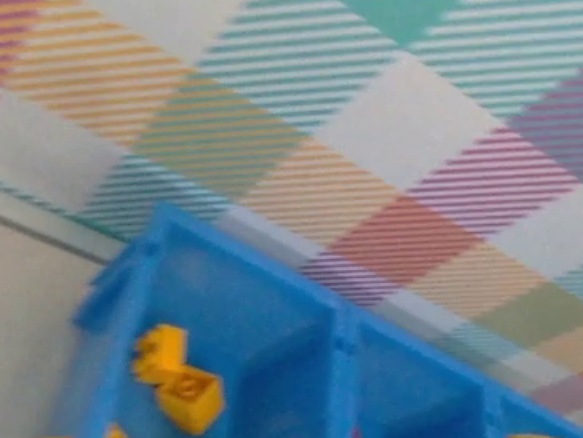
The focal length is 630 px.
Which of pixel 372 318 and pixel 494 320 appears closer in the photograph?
pixel 372 318

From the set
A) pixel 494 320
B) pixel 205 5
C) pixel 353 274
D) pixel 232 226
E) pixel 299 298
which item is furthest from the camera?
pixel 494 320

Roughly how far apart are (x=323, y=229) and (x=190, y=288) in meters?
0.119

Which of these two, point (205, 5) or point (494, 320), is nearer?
point (205, 5)

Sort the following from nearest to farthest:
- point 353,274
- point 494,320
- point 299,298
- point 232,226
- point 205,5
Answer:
point 205,5 → point 299,298 → point 232,226 → point 353,274 → point 494,320

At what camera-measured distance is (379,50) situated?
360 mm

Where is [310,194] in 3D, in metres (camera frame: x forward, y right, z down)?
(0.456, 0.014, -0.018)

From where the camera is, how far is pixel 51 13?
34.7 cm

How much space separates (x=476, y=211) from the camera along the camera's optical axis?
1.531ft

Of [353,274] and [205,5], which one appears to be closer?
[205,5]

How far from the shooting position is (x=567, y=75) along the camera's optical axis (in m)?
0.369

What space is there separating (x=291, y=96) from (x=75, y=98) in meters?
0.135

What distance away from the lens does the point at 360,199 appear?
459mm

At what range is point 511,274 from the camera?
0.527 metres

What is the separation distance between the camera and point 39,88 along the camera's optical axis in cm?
38.8

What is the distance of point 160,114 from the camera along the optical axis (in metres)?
0.401

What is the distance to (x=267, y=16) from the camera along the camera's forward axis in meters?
0.345

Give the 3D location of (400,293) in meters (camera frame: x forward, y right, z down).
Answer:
(0.554, 0.096, 0.066)

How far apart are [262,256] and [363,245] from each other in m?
0.121

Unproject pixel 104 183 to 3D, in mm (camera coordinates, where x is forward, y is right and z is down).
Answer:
(452, -135, -26)

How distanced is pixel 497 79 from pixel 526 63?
1.8cm

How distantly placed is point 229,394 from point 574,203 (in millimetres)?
290

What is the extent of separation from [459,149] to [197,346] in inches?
9.36
